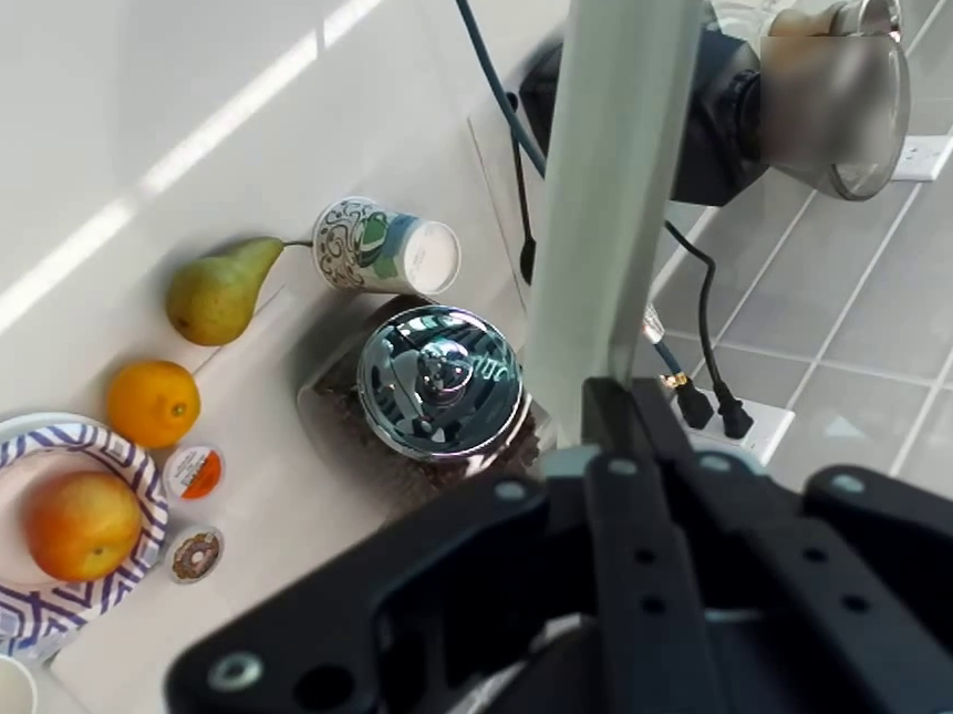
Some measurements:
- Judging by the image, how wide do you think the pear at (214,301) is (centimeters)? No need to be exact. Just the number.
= 6
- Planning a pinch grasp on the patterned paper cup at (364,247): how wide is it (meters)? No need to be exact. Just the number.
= 0.07
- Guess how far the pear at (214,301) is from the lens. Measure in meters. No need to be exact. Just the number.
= 0.60
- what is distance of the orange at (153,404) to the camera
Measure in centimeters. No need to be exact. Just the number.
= 59
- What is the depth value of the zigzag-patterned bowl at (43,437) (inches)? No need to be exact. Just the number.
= 22
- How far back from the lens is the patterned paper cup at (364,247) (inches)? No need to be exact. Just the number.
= 26
